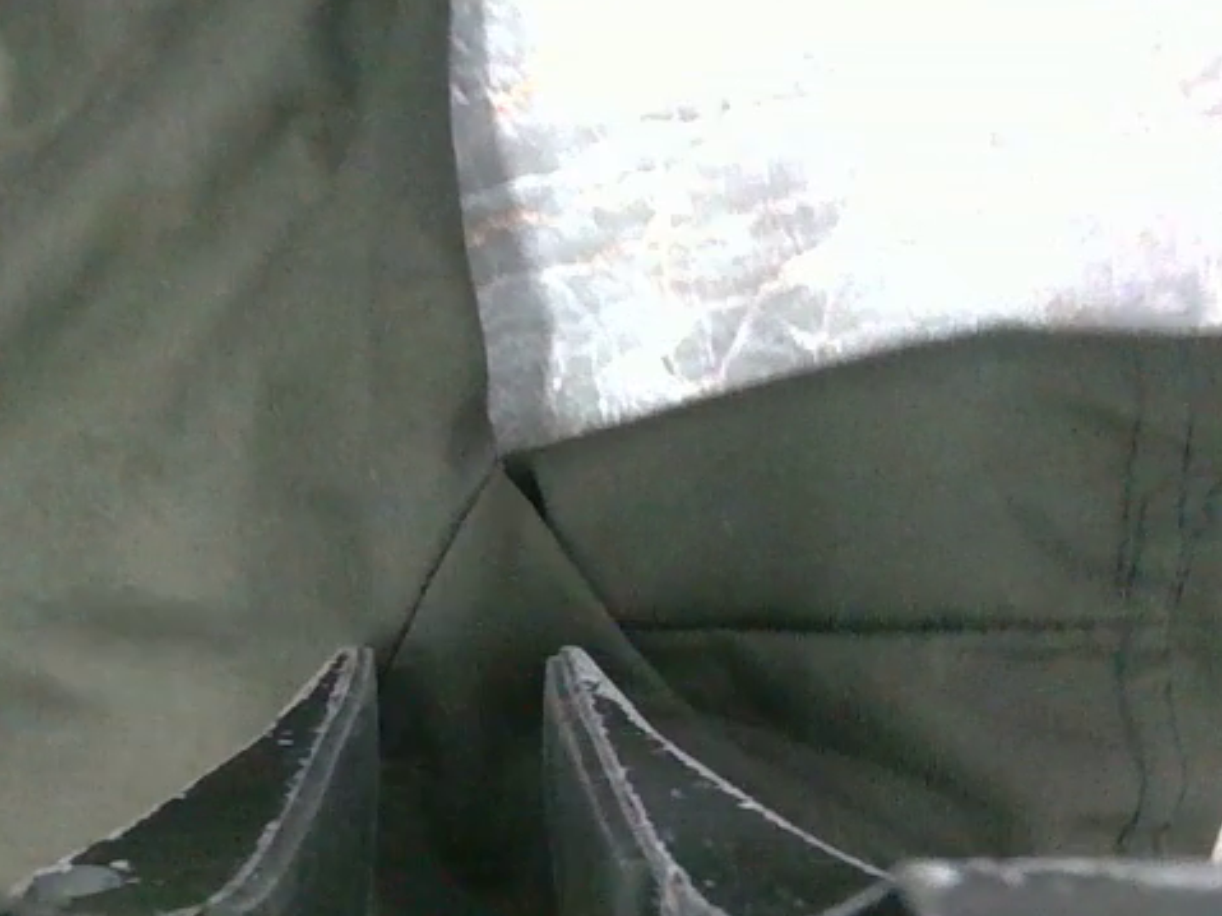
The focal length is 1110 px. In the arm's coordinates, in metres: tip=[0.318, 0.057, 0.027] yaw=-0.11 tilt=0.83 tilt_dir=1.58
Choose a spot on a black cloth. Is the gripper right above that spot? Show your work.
Black cloth: pixel (59, 452)
Going straight down, the gripper lands at: (465, 662)
Offset right in the picture ≈ -0.064 m
Offset up in the picture ≈ 0.030 m
Picture right, in the arm's axes = (cos(yaw), sin(yaw)) = (cos(-0.11), sin(-0.11)) = (0.994, -0.110)
Picture up, in the arm's axes = (-sin(yaw), cos(yaw)) = (0.110, 0.994)
Move = offset right · picture right + offset up · picture up = -0.064 · (0.994, -0.110) + 0.030 · (0.110, 0.994) = (-0.060, 0.037) m
Target = tip + move = (0.318, 0.057) + (-0.060, 0.037) = (0.258, 0.094) m
Distance to move = √((-0.060)² + 0.037²) = 0.070 m
Lined up (within 0.02 m)? 0.070 ≥ 0.02, so no
